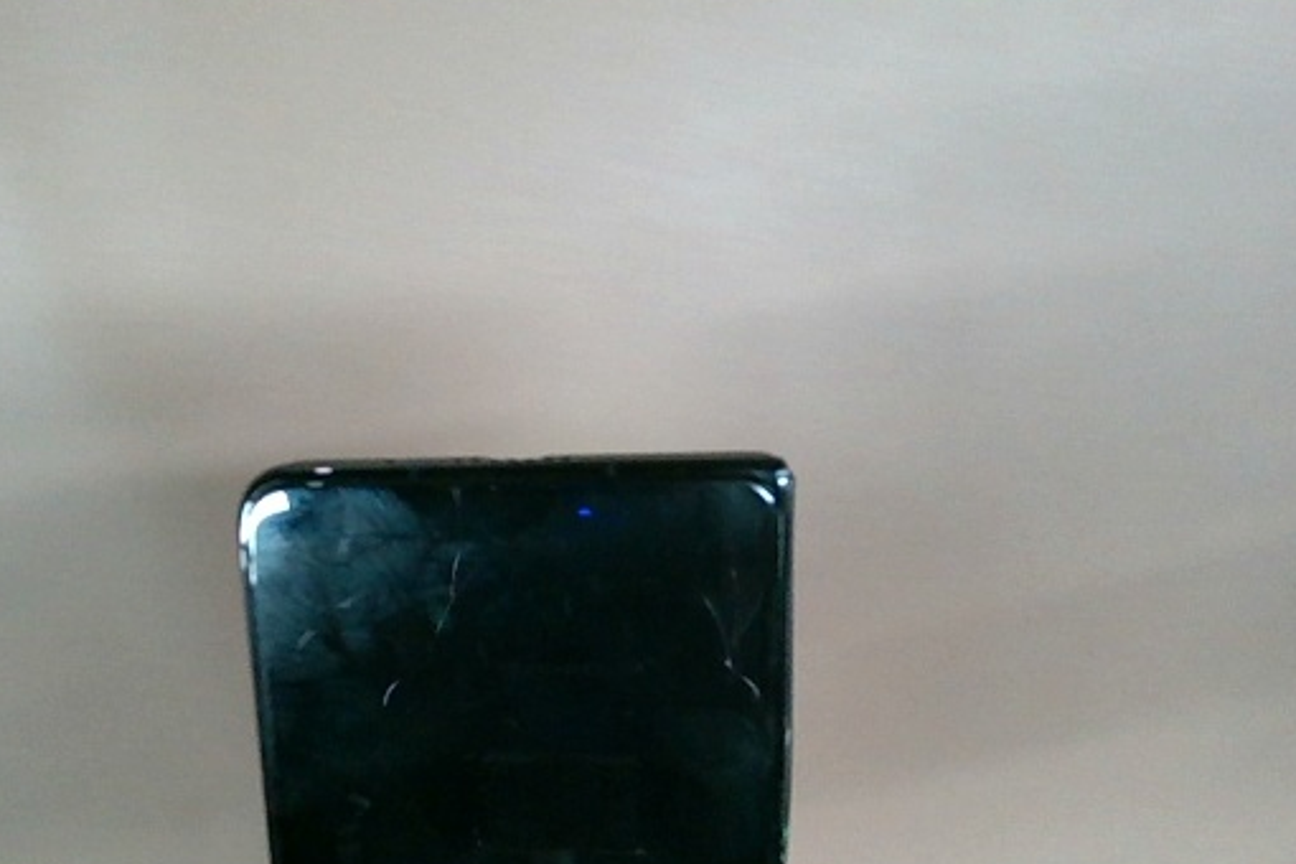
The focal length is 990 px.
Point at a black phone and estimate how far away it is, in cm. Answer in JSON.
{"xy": [519, 659], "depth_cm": 12.7}
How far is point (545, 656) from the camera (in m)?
0.13
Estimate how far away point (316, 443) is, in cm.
28.2
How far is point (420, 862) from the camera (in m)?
0.13
